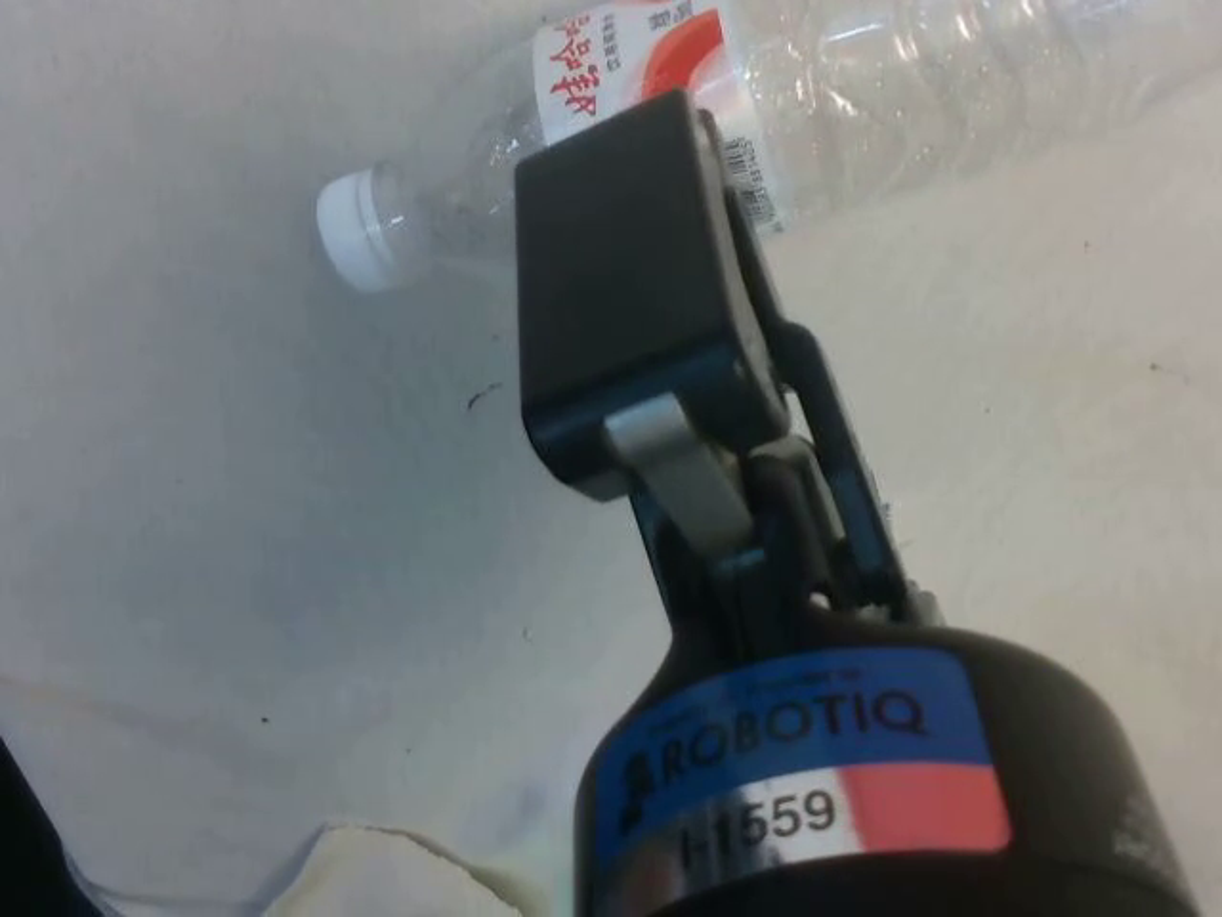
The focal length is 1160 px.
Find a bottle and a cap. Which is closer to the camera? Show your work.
Bottle: at (846, 104), depth ≈ 26.0 cm
Cap: at (350, 228), depth ≈ 30.6 cm
Depths: 26.0 < 30.6
Answer: bottle
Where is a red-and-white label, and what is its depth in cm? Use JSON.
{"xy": [625, 52], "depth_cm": 26.9}
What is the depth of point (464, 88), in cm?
30.2
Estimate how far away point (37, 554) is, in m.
0.446
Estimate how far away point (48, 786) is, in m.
0.551
